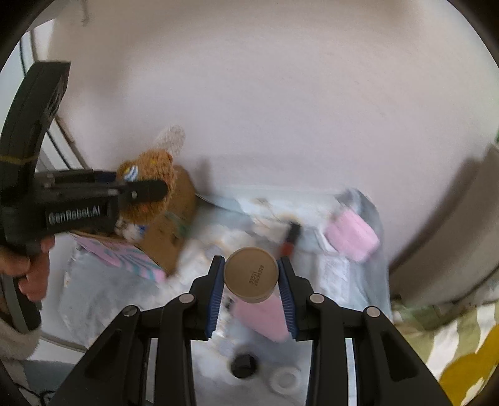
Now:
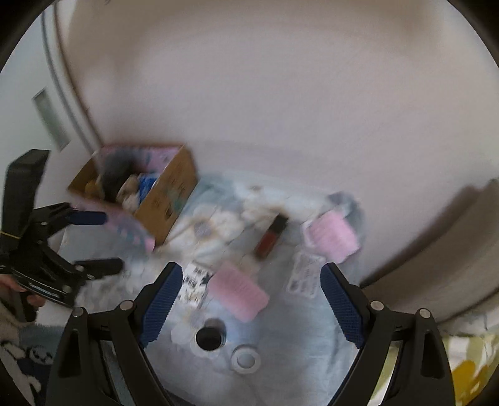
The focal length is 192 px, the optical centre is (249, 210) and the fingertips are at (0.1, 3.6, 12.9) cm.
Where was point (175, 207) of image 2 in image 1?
[180, 233]
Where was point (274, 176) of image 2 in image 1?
[279, 185]
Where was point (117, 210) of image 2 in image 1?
[119, 243]
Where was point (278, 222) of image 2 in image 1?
[292, 232]
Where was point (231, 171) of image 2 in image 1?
[233, 187]
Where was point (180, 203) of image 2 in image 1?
[185, 228]
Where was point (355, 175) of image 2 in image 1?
[361, 170]
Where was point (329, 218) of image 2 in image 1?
[344, 218]
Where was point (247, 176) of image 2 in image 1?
[250, 189]
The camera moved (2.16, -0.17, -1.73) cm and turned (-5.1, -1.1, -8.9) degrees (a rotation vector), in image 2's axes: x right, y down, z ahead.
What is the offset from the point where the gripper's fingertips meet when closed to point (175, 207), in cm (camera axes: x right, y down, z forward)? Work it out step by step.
In image 1: (180, 233)
Lens distortion: small
Without the rotation = (180, 233) rotated by (5.1, 1.1, 8.9) degrees = (183, 205)
Parallax in x = 183 − 175 = 8 px, too small to triangulate
Depth by eye ≈ 33.7 cm
Right of the camera ≈ -13.8 cm
Down from the camera ≈ -0.5 cm
From the fingertips = (right, down, depth) − fingertips = (-13.8, -0.5, 33.7) − (0.1, 3.6, 12.9) = (-13.9, -4.1, 20.8) cm
If I closed now, would that point be between the fingertips? no
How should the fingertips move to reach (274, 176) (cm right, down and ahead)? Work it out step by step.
In image 1: (279, 185)
Lens distortion: small
Without the rotation = (279, 185) rotated by (5.1, 1.1, 8.9) degrees = (288, 173)
Parallax in x = 288 − 274 = 14 px
Pixels from centre = 288 − 249 = 39 px
Depth = (focal length × move right − pixels from centre × move ahead) / parallax = (192 × 2.16 − 39 × (-1.73)) / 14 = (414.72 − (-67.47)) / 14 = 482.19 / 14 = 34.4 cm
Right of the camera ≈ 4.5 cm
Down from the camera ≈ -6.3 cm
From the fingertips = (right, down, depth) − fingertips = (4.5, -6.3, 34.4) − (0.1, 3.6, 12.9) = (4.4, -9.9, 21.5) cm
If I closed now, would that point be between the fingertips? no
